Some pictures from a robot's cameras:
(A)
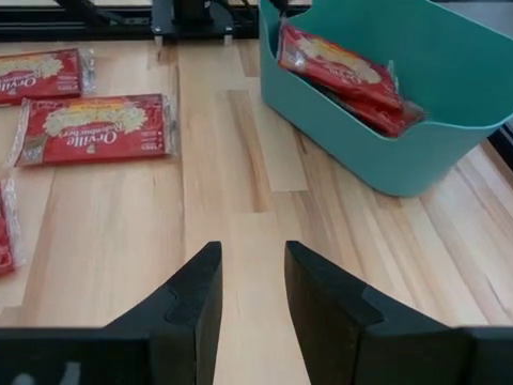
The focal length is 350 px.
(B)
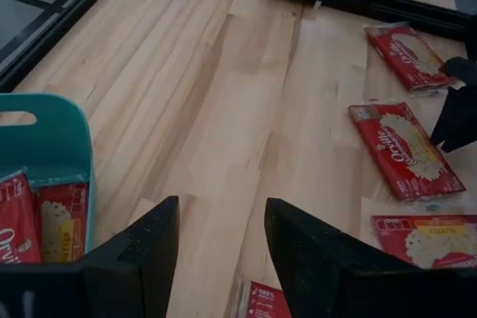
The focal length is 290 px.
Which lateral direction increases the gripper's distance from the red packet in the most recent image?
left
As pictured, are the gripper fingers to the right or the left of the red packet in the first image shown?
right
